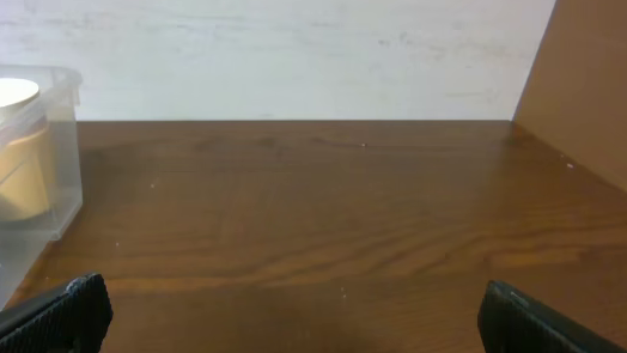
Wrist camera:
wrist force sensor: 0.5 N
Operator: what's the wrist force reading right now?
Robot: The wrist force sensor reads 0.5 N.
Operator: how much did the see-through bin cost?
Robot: can't tell from a photo
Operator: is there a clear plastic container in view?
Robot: yes, at the left edge
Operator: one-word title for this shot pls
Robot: Tabletop
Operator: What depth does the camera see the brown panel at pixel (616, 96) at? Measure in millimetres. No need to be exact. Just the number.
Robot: 542
